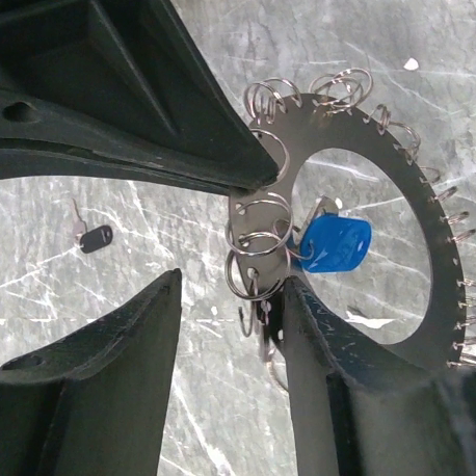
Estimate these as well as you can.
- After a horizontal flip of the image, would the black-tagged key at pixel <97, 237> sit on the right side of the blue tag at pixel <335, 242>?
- yes
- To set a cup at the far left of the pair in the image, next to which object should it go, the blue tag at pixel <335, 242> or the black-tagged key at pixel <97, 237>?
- the black-tagged key
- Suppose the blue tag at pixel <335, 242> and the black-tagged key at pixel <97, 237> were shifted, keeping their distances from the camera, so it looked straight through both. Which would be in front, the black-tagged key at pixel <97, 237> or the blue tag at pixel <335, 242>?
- the blue tag
